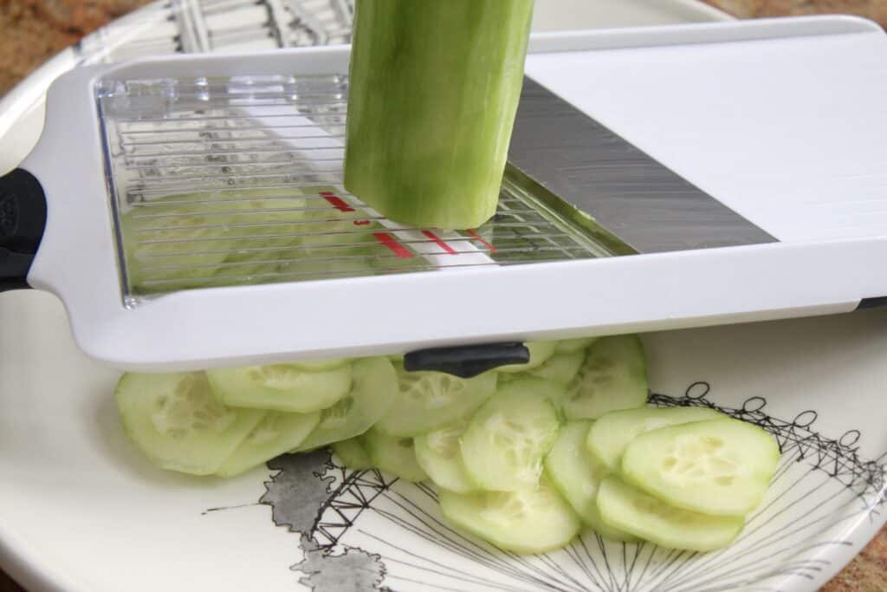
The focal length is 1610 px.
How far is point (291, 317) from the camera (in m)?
0.443
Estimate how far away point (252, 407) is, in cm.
48.9
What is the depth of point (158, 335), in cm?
43.6
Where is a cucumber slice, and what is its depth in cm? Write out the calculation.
Pixel: (703, 465)
Edge pixels: (622, 464), (774, 467)
Apparent span = √((774 - 622)² + (467 - 464)²) = 152 px
Physical span ≈ 4.5 cm
Depth = focal length · physical span / apparent span = 1610 · 4.5 / 152 = 47.7 cm
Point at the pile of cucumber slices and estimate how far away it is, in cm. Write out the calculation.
Pixel: (480, 442)
Edge pixels: (116, 398), (773, 473)
Apparent span = √((773 - 116)² + (473 - 398)²) = 661 px
Physical span ≈ 19.9 cm
Depth = focal length · physical span / apparent span = 1610 · 19.9 / 661 = 48.5 cm
